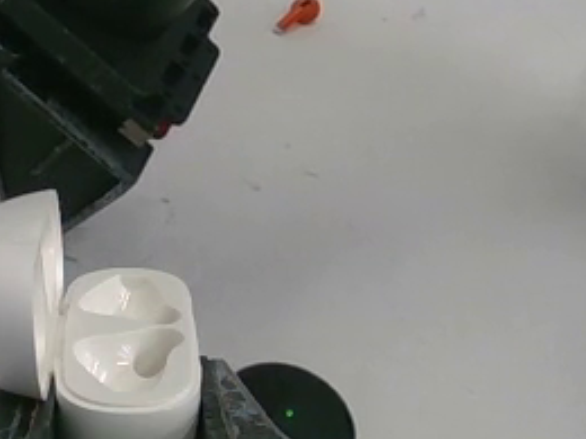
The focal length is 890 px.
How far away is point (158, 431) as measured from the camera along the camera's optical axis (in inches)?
4.51

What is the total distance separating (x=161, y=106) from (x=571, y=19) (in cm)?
38.4

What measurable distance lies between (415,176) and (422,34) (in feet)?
0.421

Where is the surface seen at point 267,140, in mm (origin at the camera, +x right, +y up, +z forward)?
(-13, 37, 421)

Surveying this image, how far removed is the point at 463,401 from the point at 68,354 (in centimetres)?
24.2

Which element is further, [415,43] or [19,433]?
[415,43]

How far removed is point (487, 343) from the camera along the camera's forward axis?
1.196ft

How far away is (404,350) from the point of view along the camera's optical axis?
1.146ft

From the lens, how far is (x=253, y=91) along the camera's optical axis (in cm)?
44.7

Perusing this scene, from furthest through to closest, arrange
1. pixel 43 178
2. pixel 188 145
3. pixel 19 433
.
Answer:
pixel 188 145
pixel 43 178
pixel 19 433

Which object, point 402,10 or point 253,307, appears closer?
point 253,307

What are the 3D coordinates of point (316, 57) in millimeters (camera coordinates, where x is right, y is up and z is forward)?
(11, 85, 482)

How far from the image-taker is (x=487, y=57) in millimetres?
523

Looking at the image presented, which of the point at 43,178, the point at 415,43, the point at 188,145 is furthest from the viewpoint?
the point at 415,43

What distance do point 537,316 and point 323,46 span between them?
0.625 ft

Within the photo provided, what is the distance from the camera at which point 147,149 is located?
0.926 feet

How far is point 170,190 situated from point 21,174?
3.69 inches

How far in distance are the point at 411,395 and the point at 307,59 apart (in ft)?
0.687

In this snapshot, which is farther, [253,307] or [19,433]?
[253,307]

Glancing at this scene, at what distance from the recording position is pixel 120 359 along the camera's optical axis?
12.1 centimetres

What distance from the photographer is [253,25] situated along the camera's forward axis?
489 mm

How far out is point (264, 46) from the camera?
1.567 ft

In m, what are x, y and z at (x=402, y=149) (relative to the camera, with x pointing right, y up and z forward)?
(0.050, 0.033, 0.441)
